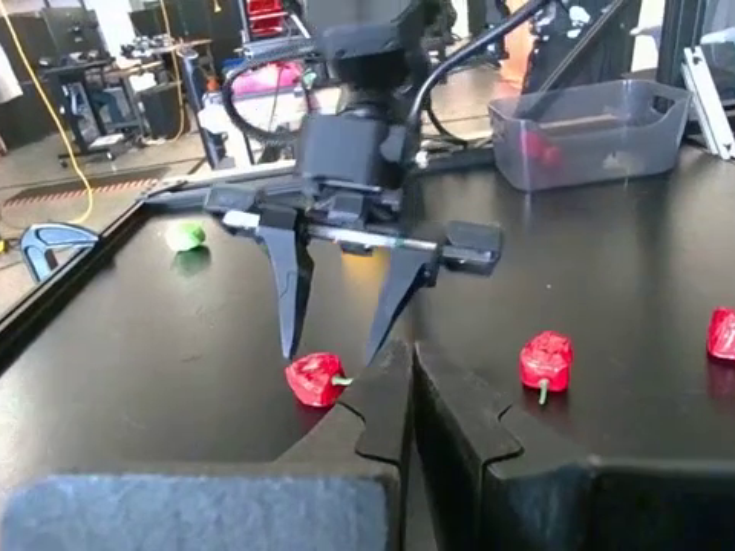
As far as I can tell, the spot at pixel x=107, y=447 is 29.1 centimeters from the camera.
Seen from the camera, the spot at pixel x=37, y=34 lies at a depth of 426.3 centimeters.
The 3D distance between the spot at pixel x=37, y=34 and the spot at pixel x=107, y=447 comes to 527.4 centimeters.
The direct distance between the spot at pixel x=277, y=112 and the spot at pixel x=375, y=115 works out to 143.7 centimeters.
Checking the spot at pixel x=375, y=115 against the spot at pixel x=576, y=166, the one with less depth is the spot at pixel x=375, y=115.
Comparing how far the spot at pixel x=277, y=112 and the spot at pixel x=570, y=326 are from the camera, the nearer is the spot at pixel x=570, y=326.
